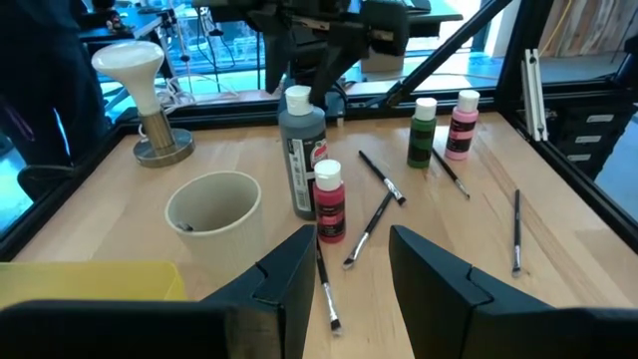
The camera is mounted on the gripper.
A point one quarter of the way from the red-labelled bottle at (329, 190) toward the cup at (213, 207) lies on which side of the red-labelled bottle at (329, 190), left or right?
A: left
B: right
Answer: A
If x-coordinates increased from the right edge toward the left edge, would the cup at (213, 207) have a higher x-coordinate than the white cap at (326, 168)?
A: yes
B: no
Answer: A
